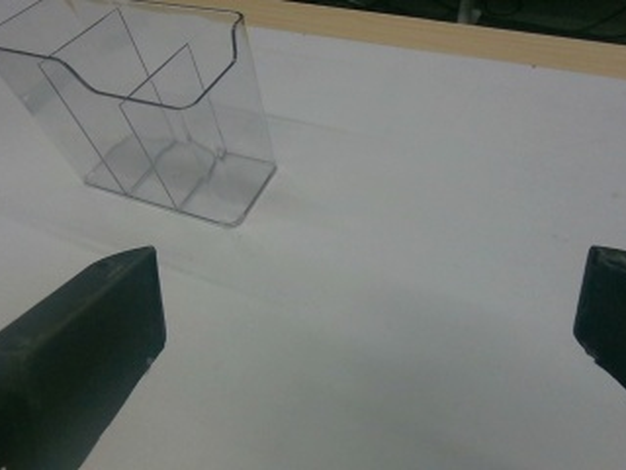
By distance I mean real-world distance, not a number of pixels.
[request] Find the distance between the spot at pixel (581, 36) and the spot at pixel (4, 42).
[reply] ~166.7 cm
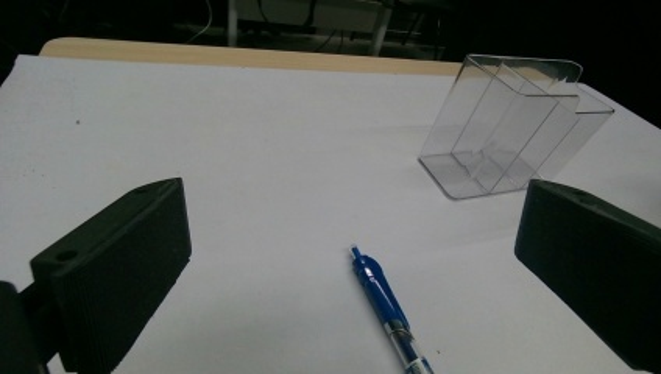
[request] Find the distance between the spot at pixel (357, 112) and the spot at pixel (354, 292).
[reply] ~20.9 cm
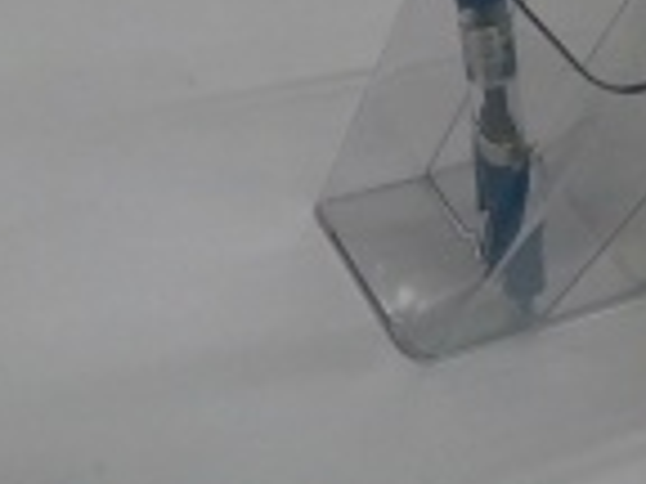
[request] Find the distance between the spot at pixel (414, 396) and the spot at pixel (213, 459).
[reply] ~5.9 cm
